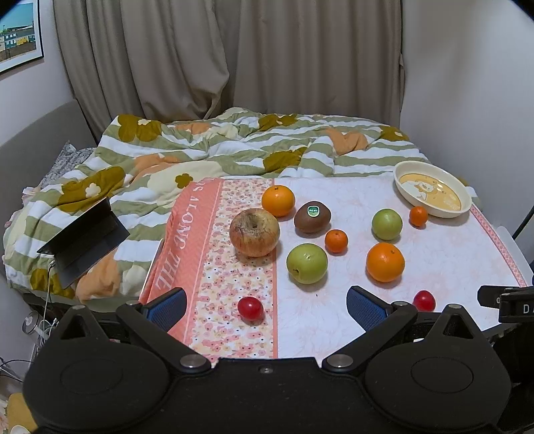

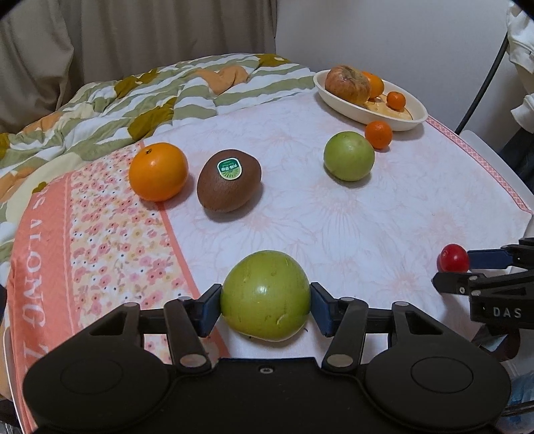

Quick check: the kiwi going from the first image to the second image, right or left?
left

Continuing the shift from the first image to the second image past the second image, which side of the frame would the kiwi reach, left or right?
left

